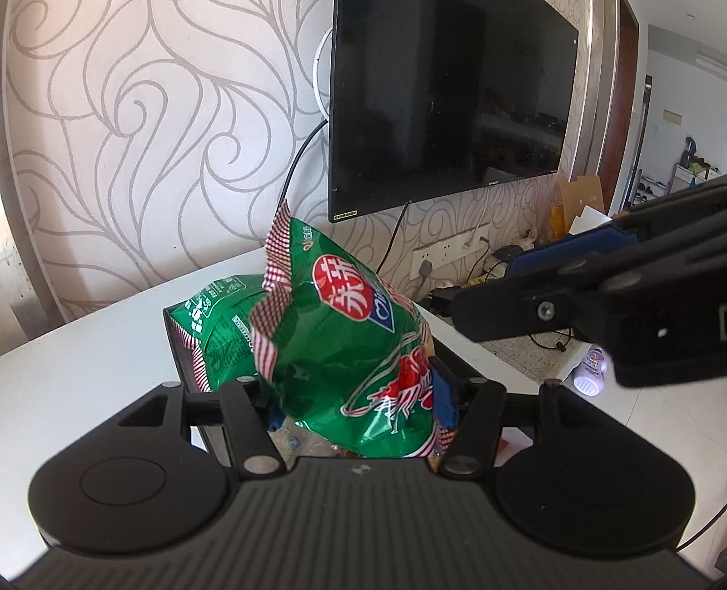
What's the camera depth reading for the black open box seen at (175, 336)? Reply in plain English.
Its depth is about 23.1 cm.
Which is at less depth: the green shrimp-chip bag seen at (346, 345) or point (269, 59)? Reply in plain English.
Looks like the green shrimp-chip bag seen at (346, 345).
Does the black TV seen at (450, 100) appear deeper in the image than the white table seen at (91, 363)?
Yes.
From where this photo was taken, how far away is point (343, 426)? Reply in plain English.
I'd say 10.4 cm.
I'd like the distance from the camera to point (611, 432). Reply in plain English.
The depth is 5.8 cm.
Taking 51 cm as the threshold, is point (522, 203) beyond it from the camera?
Yes.
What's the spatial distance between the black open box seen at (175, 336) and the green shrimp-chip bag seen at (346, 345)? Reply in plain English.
Roughly 18.9 cm.
